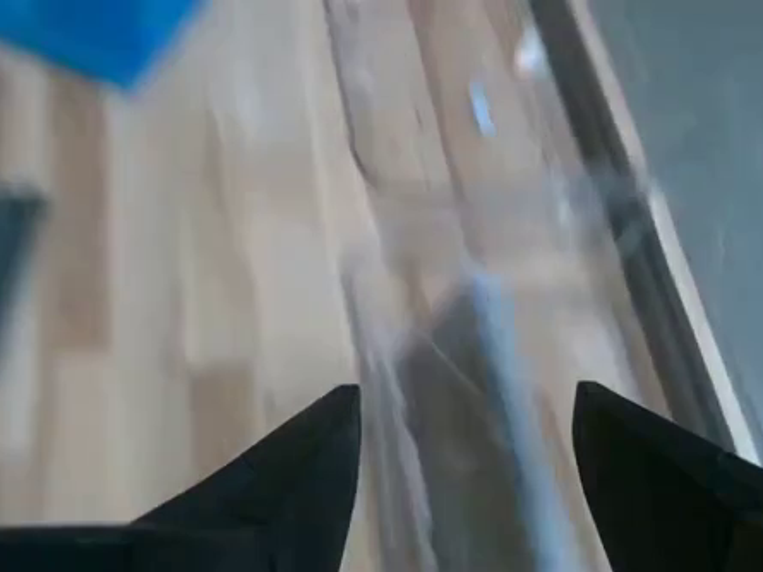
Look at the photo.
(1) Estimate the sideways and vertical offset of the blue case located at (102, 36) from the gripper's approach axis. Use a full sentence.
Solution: The sideways and vertical offset from the gripper's axis to the blue case located at (102, 36) is 236 millimetres left and 102 millimetres up.
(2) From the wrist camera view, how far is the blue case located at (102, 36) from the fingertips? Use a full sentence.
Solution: The gap from the gripper tips to the blue case located at (102, 36) is around 429 millimetres.
